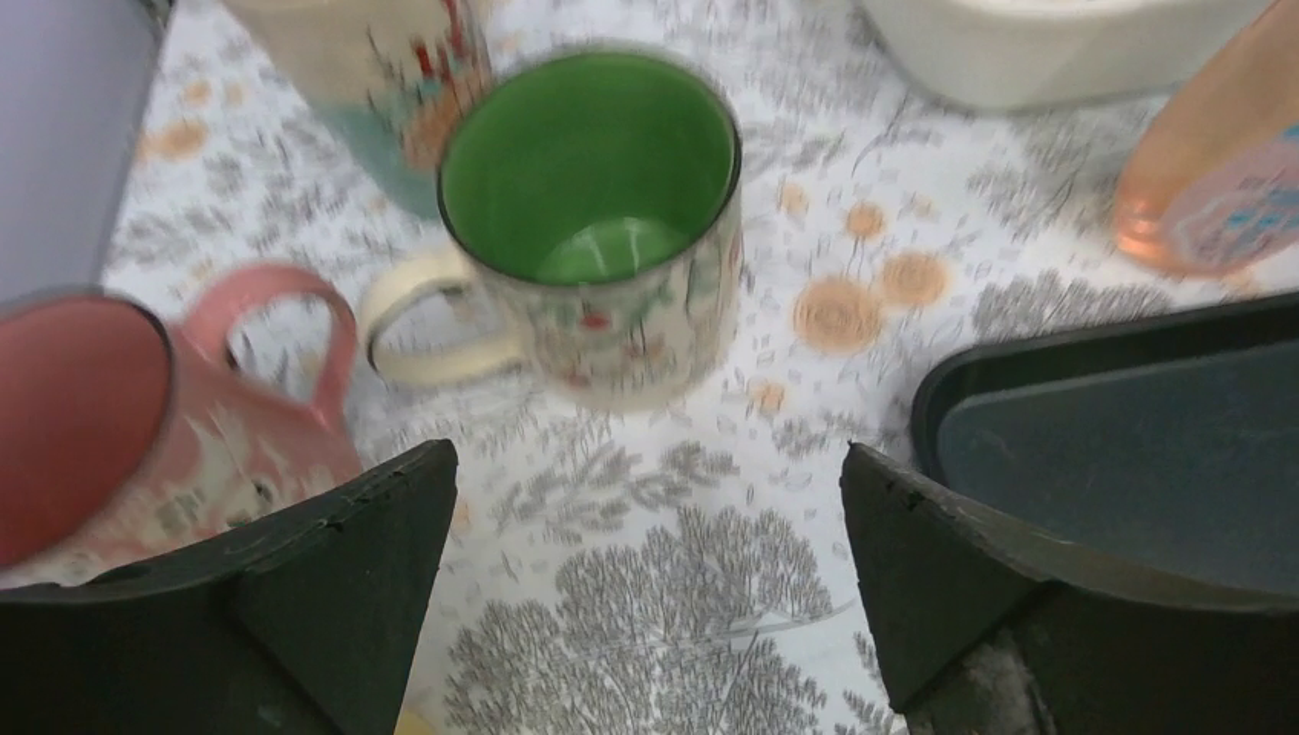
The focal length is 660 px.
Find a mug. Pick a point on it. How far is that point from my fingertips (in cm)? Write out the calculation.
Where the fingertips would meet: at (643, 457), depth ≈ 14.9 cm
Mug: at (588, 176), depth ≈ 28.5 cm
Forward = object depth − fingertip depth = 28.5 − 14.9 = 13.6 cm
Right of the fingertips ≈ -2.5 cm
Down from the fingertips ≈ -10.4 cm
Total distance = √(forward² + right² + down²) = √(13.6² + (-2.5)² + (-10.4)²) = 17.3 cm
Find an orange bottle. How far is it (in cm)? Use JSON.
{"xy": [1206, 199], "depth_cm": 25.3}
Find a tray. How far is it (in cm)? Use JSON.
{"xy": [1106, 429], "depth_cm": 27.1}
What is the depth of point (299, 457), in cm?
23.8
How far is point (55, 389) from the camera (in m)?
0.21
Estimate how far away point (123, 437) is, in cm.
21.9
